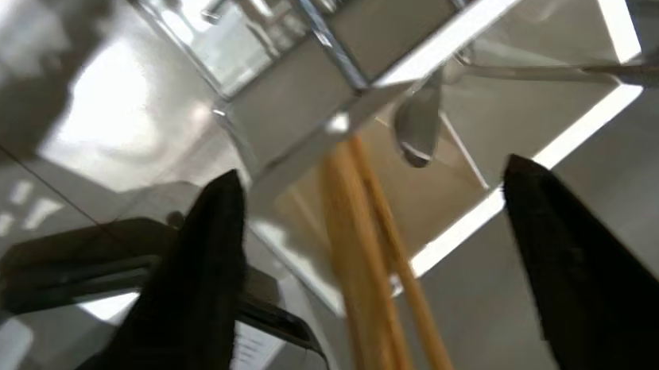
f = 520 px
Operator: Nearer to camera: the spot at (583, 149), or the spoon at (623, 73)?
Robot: The spoon at (623, 73)
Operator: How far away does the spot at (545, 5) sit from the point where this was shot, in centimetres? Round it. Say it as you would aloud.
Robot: Twenty-two centimetres
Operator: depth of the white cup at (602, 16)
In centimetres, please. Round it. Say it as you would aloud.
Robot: Twenty centimetres
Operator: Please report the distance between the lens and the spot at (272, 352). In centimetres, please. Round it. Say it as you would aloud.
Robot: Sixty centimetres
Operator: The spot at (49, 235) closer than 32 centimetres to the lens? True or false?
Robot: False
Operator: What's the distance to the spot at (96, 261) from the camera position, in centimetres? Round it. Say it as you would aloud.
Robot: Seventy-four centimetres
